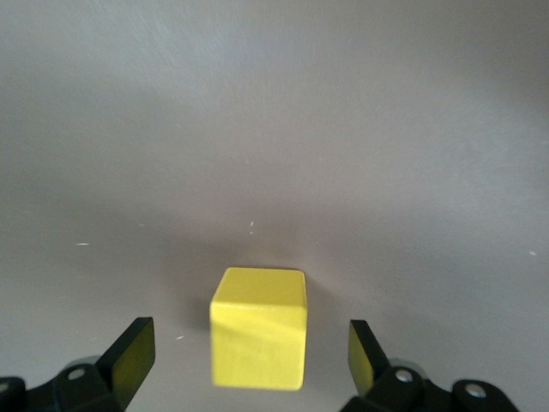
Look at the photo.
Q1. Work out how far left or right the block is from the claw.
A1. Right 0.2 centimeters.

